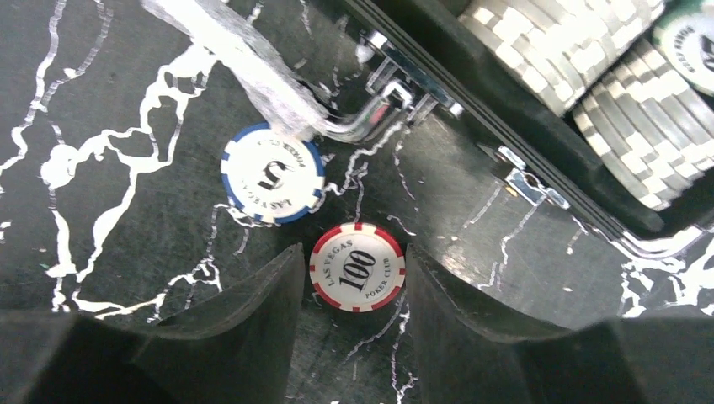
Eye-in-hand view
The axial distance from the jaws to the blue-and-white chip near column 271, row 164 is 2.2 centimetres.
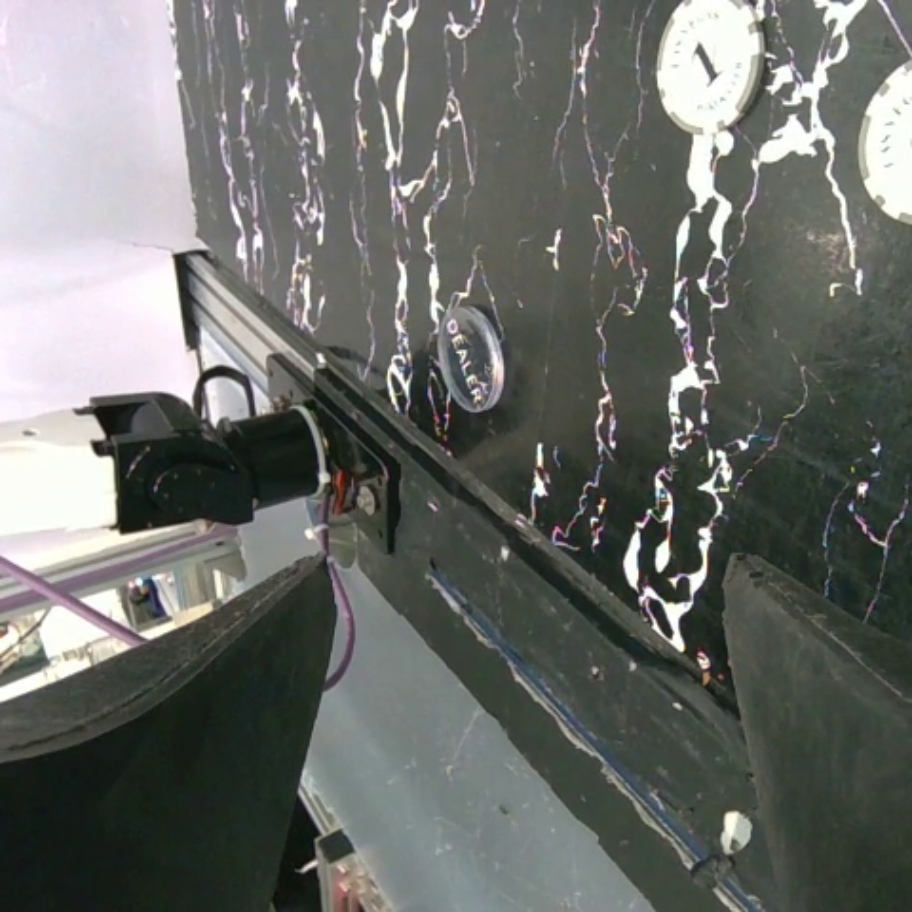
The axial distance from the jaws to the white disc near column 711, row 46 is 16.7 centimetres.
